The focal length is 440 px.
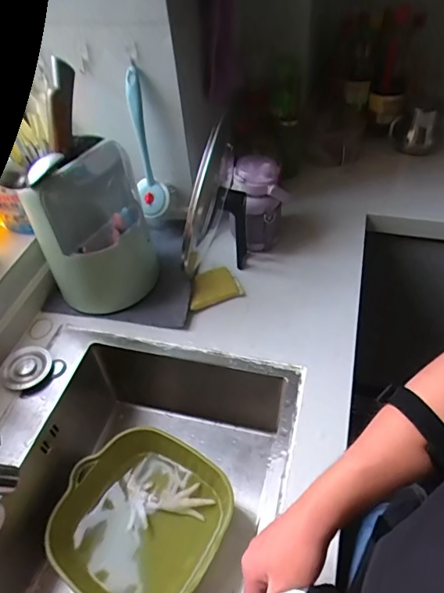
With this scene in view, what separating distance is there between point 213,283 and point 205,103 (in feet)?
1.09

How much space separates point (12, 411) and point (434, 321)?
3.142 feet

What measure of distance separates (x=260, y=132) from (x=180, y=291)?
0.37 metres

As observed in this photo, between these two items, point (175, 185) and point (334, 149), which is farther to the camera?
point (334, 149)

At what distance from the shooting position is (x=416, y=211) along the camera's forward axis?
4.008 feet

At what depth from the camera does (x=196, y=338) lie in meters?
0.75

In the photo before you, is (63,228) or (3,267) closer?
(63,228)

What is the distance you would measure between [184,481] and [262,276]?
1.263 ft

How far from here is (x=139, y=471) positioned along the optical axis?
77.2 centimetres

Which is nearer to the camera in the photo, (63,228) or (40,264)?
(63,228)

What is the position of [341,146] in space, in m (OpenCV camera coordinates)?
(0.257, -0.322, 0.952)

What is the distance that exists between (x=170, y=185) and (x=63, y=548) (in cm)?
63.0

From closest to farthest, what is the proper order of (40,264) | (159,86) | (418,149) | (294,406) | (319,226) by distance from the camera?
1. (294,406)
2. (159,86)
3. (40,264)
4. (319,226)
5. (418,149)

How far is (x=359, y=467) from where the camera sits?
39.6cm

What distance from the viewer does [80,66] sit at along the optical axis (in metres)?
0.73

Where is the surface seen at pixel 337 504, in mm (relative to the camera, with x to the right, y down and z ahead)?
(103, 185, 394)

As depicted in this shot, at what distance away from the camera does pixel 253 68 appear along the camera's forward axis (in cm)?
84.1

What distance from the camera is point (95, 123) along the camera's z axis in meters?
0.78

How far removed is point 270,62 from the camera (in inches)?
31.79

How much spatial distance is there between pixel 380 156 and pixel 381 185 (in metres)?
0.11

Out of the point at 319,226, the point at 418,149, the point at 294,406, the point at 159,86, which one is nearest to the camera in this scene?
the point at 294,406

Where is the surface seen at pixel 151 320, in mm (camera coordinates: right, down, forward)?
(-125, 42, 780)

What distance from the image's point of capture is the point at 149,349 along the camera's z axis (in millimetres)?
747
